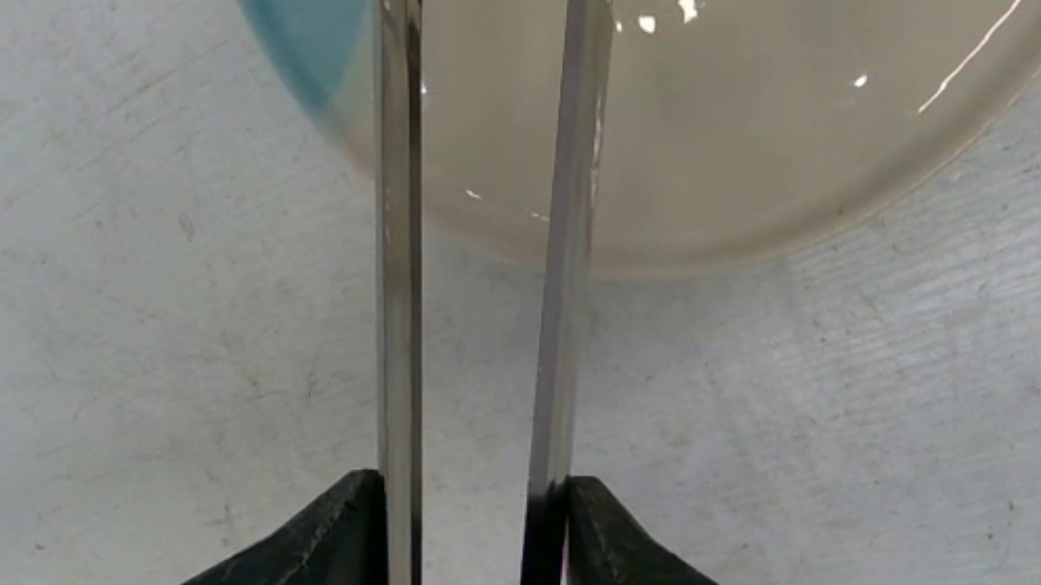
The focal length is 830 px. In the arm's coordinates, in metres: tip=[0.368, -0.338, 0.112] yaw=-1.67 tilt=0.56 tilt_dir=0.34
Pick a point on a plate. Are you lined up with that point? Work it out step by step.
Plate: at (823, 40)
Where the gripper would land: (565, 348)
Gap right in the image ≈ 0.057 m
Gap up in the image ≈ 0.078 m
Image right, in the arm's axes = (cos(yaw), sin(yaw)) = (cos(-1.67), sin(-1.67)) = (-0.099, -0.995)
Image up, in the arm's axes = (-sin(yaw), cos(yaw)) = (0.995, -0.099)
Move = gap right × image right + gap up × image up = 0.057 × (-0.099, -0.995) + 0.078 × (0.995, -0.099) = (0.072, -0.064) m
Target = tip + move = (0.368, -0.338) + (0.072, -0.064) = (0.440, -0.402) m
Distance to move = √(0.072² + (-0.064)²) = 0.096 m
Lined up (within 0.02 m)? 0.096 ≥ 0.02, so no
